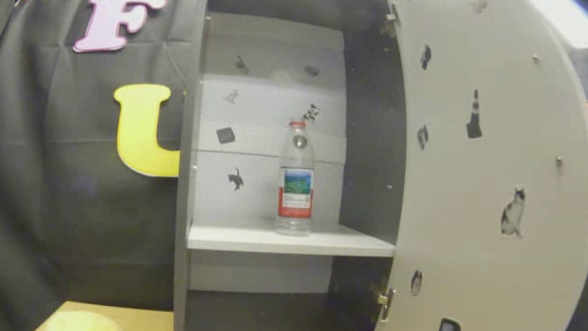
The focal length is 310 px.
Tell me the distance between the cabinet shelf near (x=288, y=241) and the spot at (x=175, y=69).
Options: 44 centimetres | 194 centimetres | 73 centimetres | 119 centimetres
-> 73 centimetres
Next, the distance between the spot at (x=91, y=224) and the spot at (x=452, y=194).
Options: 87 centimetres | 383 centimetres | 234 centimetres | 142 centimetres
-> 87 centimetres
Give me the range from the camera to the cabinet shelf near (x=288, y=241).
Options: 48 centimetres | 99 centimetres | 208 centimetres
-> 48 centimetres
